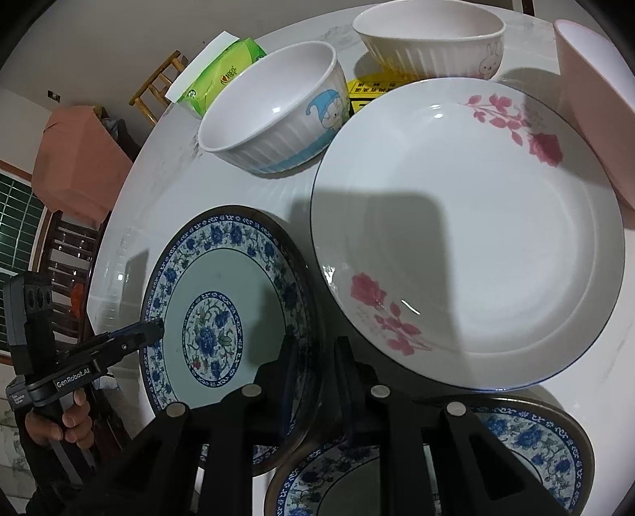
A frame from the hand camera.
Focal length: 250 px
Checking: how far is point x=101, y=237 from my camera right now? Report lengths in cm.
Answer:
approximately 157.1 centimeters
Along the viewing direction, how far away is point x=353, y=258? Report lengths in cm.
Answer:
approximately 12.3 centimeters
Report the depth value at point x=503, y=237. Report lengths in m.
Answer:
approximately 0.105 meters
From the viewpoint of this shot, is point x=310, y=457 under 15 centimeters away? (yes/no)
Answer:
yes
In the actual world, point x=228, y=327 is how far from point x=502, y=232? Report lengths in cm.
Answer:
approximately 18.0 centimeters
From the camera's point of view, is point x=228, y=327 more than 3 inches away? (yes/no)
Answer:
yes
